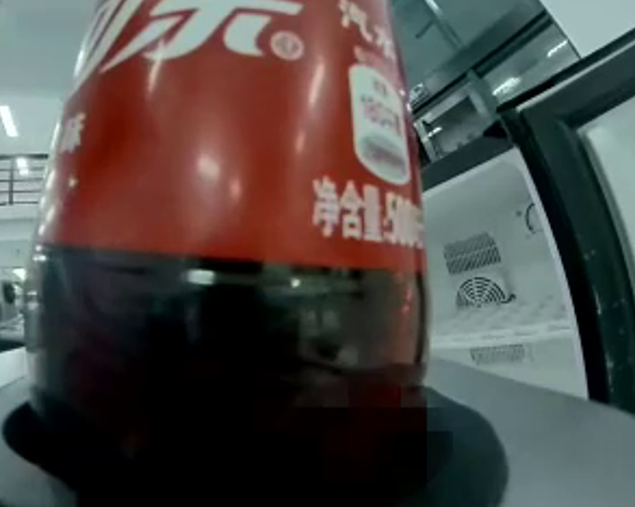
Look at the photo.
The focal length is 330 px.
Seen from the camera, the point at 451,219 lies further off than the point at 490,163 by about 0.26 metres.
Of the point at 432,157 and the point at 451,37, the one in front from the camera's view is the point at 451,37.
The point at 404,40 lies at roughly 3.40 metres from the camera.
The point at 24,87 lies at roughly 3.34 metres from the camera.
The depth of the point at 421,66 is 3.33 metres.
